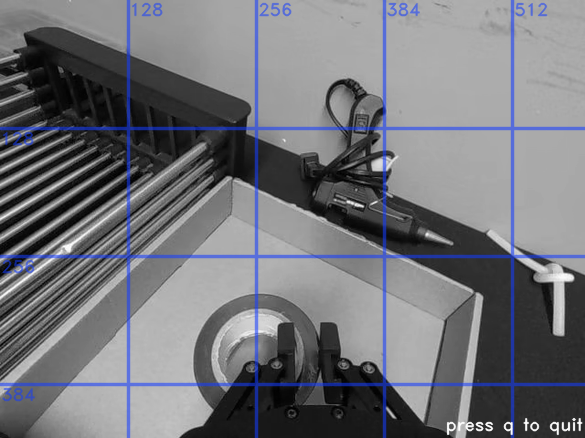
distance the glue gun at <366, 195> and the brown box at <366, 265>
65 millimetres.
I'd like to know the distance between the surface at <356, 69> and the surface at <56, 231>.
264 millimetres.
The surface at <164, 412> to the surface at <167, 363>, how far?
28 millimetres.
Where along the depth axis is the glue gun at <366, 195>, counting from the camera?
301 millimetres.
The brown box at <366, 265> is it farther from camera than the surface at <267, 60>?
No.
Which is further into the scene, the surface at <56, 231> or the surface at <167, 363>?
The surface at <56, 231>.
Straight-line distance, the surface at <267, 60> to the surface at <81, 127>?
187 millimetres.
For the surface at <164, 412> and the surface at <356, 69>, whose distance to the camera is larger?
The surface at <356, 69>.
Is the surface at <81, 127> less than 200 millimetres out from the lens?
No.
